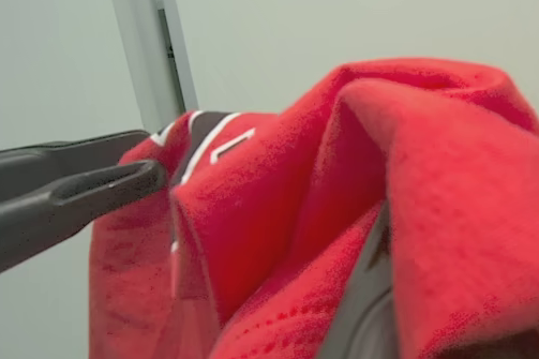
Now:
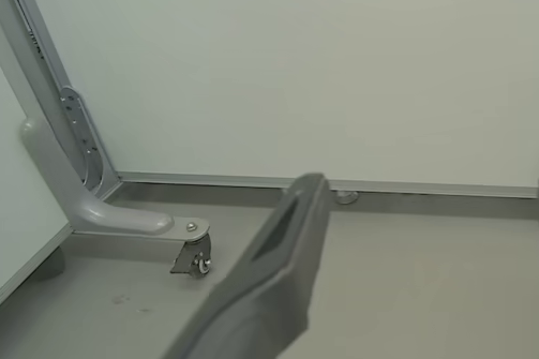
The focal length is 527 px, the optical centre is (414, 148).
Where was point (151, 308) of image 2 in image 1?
out of view
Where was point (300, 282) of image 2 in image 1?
on the gripper
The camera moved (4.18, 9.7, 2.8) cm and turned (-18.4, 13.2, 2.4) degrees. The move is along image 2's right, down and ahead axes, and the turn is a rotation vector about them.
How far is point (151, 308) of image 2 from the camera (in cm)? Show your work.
In image 1: out of view, so can't triangulate
Depth by eye ≈ 74.5 cm
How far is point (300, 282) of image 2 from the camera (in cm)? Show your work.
In image 1: it moves with the camera, so can't triangulate
Depth by eye ≈ 8.8 cm
